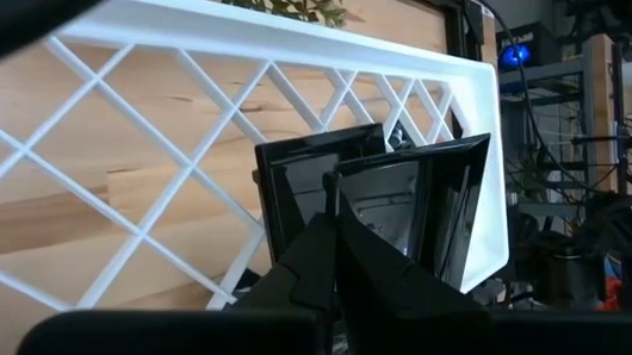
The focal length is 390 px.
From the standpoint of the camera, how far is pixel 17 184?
0.654 feet

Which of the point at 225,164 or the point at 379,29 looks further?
the point at 379,29

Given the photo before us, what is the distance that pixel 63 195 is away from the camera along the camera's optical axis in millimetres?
215

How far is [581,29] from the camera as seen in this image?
3.615m

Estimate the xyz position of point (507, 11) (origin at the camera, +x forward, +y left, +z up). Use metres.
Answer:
(2.982, -1.468, 1.281)

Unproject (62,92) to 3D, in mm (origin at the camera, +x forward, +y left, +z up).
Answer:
(215, 147, 49)

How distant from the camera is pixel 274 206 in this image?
0.416 feet

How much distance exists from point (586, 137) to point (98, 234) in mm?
1727

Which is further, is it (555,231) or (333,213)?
(555,231)

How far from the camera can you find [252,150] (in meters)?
0.310

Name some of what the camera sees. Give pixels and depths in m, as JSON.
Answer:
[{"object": "black square mini plate", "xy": [422, 205], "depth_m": 0.137}]

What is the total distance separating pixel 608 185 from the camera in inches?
56.83

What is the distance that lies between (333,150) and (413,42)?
40.0cm

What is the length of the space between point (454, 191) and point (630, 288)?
399 millimetres

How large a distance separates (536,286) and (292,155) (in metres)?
0.512

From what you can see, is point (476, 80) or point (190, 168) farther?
point (476, 80)

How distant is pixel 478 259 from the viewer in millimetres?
259

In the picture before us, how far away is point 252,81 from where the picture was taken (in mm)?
136
